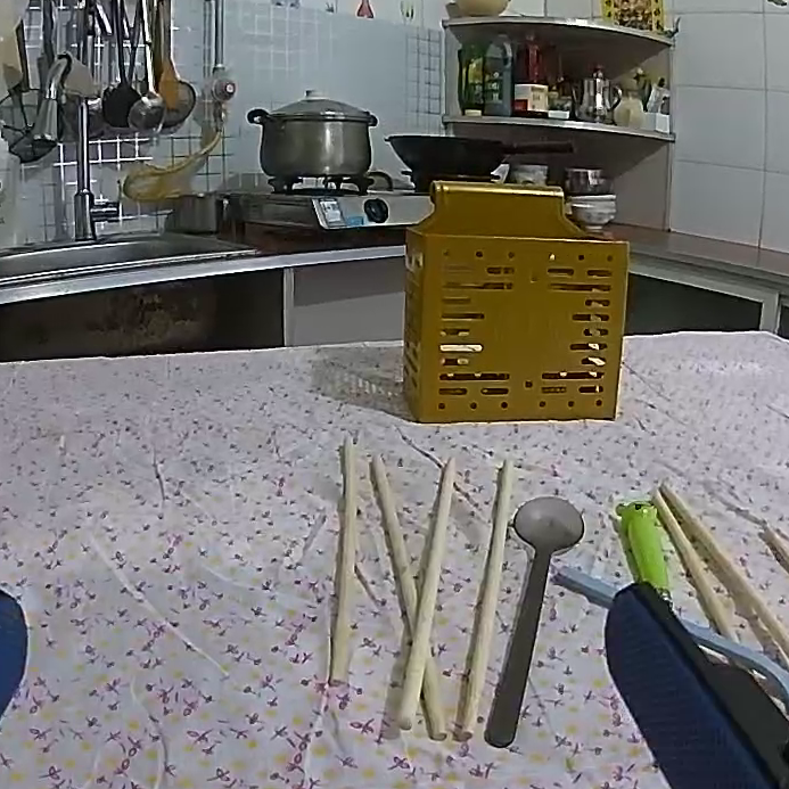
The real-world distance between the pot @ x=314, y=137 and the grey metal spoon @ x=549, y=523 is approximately 49.0 inches.
